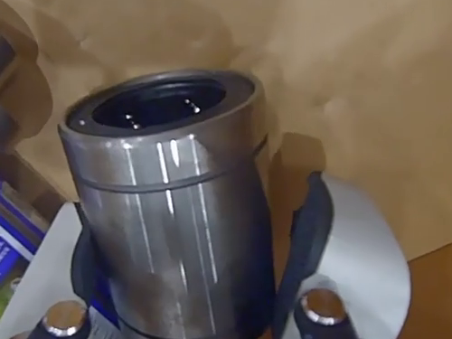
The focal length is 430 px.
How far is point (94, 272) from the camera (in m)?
0.110
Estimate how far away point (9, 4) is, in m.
0.123
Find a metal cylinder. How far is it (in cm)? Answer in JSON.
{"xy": [167, 154], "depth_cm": 8.3}
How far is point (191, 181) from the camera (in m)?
0.085
